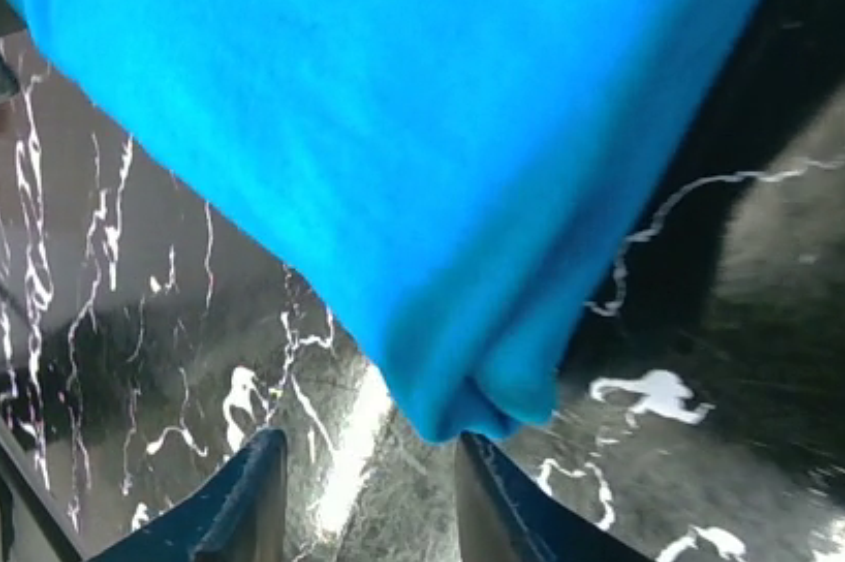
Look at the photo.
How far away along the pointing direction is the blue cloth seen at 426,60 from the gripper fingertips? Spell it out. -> three centimetres
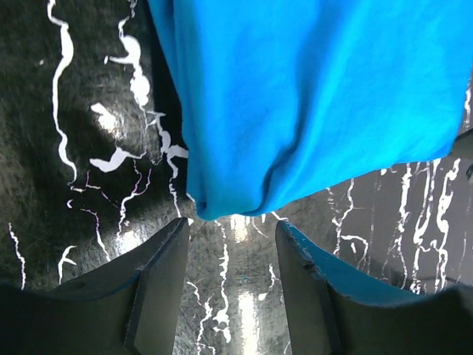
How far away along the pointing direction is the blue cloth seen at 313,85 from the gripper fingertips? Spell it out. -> five centimetres
